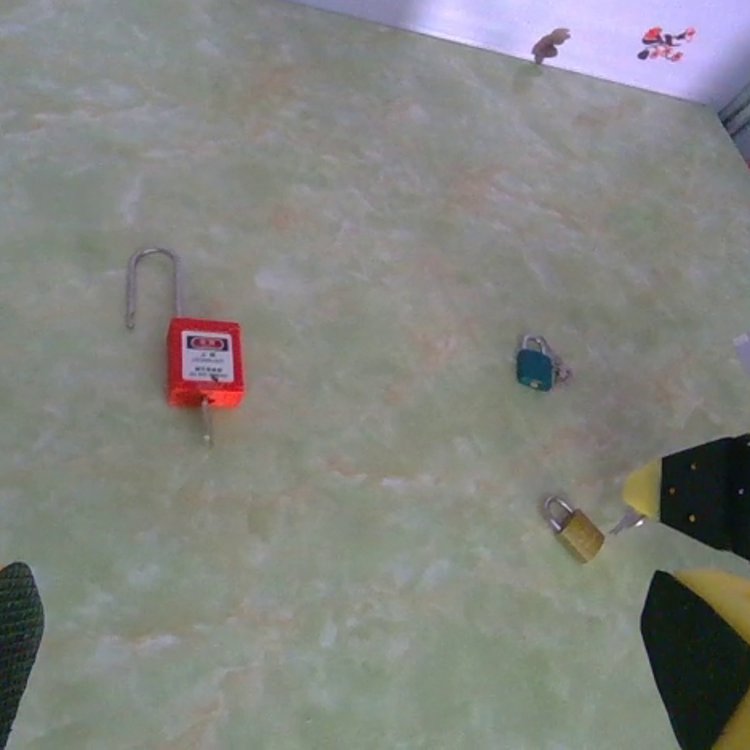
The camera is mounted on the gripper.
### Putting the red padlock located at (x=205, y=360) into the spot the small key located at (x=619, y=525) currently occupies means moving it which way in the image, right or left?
right

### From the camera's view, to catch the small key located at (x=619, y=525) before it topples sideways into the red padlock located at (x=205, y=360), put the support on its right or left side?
left

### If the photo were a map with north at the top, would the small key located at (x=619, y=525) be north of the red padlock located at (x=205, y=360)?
no

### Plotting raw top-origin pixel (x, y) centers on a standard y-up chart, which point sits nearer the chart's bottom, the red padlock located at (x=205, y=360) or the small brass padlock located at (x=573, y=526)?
the red padlock

